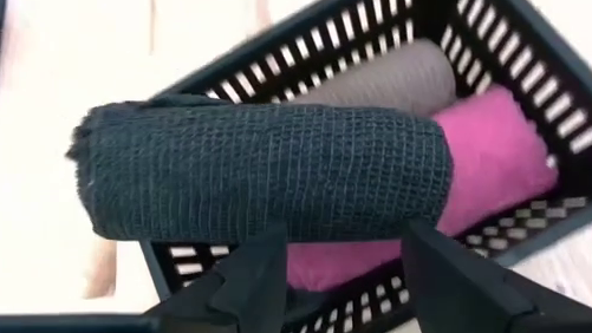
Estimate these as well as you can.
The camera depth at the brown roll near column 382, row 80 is 139 mm.
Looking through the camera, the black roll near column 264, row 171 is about 102 mm away.
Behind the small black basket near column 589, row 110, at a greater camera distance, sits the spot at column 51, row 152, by 116 mm.
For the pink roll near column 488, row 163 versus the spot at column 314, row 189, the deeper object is the pink roll near column 488, row 163.
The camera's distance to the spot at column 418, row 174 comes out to 100 mm.
